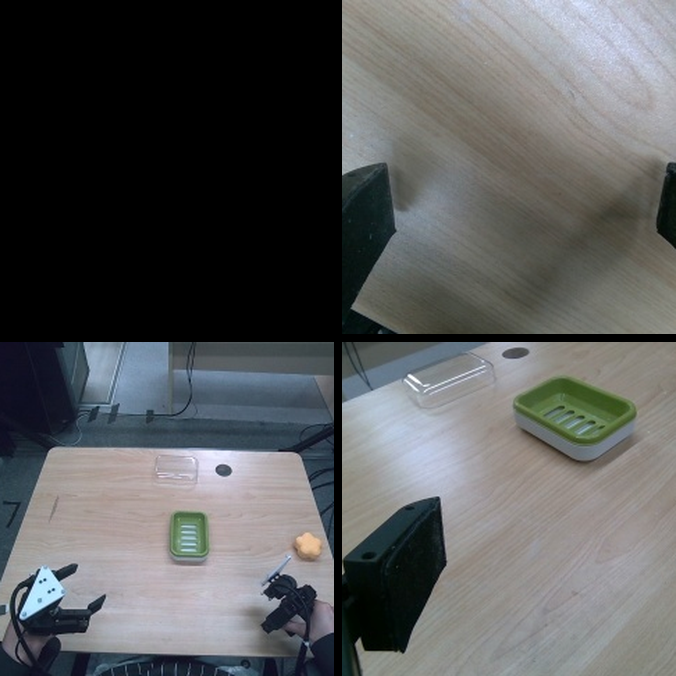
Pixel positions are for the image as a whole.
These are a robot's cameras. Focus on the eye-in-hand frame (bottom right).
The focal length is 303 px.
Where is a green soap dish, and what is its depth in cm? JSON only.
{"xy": [575, 413], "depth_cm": 37.8}
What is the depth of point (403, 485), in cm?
33.5
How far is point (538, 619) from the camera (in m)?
0.223
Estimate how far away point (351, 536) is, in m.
0.296
